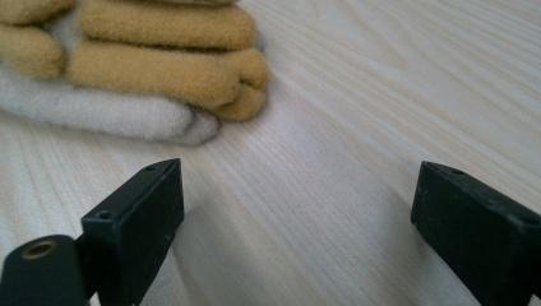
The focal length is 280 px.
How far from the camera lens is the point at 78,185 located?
110 mm

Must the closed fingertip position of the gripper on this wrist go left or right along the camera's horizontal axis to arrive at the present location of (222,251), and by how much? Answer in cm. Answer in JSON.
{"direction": "left", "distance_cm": 2.6}

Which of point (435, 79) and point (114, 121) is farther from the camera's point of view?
point (435, 79)

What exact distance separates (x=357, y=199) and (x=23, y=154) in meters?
0.140

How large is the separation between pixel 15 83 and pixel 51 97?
1.3cm

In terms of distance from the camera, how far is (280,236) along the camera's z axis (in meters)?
0.100

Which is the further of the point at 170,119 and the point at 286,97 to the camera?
the point at 286,97

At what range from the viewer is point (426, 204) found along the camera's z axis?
84mm

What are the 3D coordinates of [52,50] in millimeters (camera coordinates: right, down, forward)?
(-74, -35, 94)

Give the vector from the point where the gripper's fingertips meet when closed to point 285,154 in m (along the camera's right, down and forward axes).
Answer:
(-0.002, -0.008, 0.003)

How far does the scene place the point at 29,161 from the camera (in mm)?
115

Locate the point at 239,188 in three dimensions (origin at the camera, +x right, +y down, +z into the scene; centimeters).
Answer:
(-1.2, 1.3, 10.9)

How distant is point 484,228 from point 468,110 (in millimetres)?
83

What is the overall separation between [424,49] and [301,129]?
8.4 centimetres

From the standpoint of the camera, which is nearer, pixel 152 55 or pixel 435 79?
pixel 152 55

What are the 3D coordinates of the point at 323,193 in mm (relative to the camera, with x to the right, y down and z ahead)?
(21, 15, 108)

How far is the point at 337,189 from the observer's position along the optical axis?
10.9cm

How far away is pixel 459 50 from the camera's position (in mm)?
144

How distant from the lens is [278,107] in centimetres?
12.7

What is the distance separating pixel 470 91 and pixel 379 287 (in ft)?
0.337

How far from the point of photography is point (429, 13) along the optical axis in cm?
15.8

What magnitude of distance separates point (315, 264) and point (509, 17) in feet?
0.579

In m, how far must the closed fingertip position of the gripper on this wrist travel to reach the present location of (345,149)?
0.025

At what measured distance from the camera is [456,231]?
0.073 m

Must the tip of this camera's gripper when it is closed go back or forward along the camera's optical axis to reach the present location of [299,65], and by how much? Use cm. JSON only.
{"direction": "forward", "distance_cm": 2.7}
